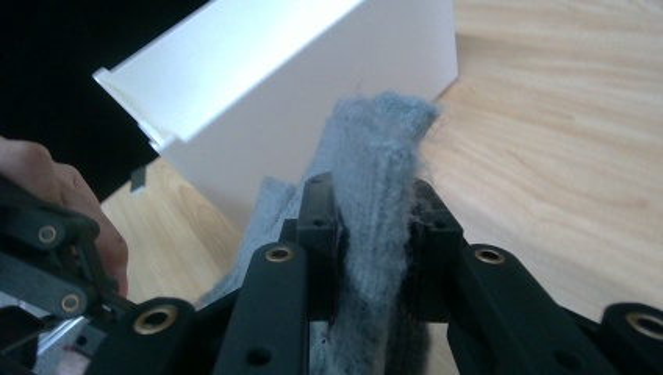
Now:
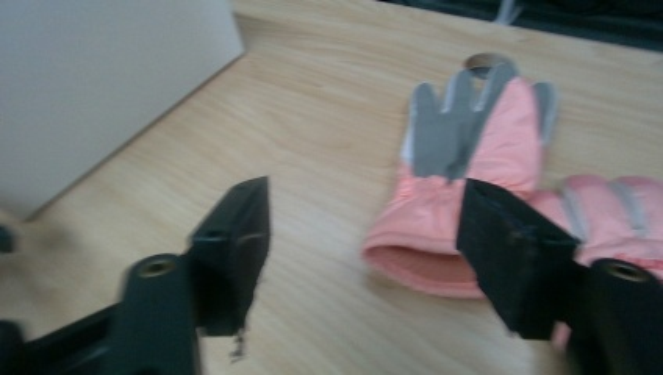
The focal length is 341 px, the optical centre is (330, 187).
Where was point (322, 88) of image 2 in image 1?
[575, 120]
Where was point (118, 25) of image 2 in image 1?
[365, 70]
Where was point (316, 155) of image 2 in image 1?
[594, 213]
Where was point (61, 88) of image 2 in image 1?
[316, 138]
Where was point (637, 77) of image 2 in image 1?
out of view
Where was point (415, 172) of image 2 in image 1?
out of view
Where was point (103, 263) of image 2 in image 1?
hidden
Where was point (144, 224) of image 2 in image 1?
hidden
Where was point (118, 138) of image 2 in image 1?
hidden
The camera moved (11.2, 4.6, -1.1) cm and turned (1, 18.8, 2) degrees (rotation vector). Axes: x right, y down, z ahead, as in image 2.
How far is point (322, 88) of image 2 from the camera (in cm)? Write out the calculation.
Match in image 1: (575, 120)
Lens distortion: small
With the camera's turn undone = (575, 120) rotated by (-1, -18.8, -2) degrees = (431, 130)
Disparity in x = 431 - 322 = 109 px
Pixels from centre = 431 - 330 = 101 px
Depth = (focal length * move right - pixels from centre * move ahead) / disparity = (341 * 11.2 - 101 * (-1.1)) / 109 = (3819.2 - (-111.1)) / 109 = 3930.3 / 109 = 36.1 cm
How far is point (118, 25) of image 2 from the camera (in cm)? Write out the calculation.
Match in image 1: (365, 70)
Lens distortion: small
With the camera's turn undone = (365, 70) rotated by (-1, -18.8, -2) degrees = (248, 75)
Disparity in x = 248 - 118 = 130 px
Pixels from centre = 248 - 330 = -82 px
Depth = (focal length * move right - pixels from centre * move ahead) / disparity = (341 * 11.2 - (-82) * (-1.1)) / 130 = (3819.2 - 90.2) / 130 = 3729 / 130 = 28.7 cm
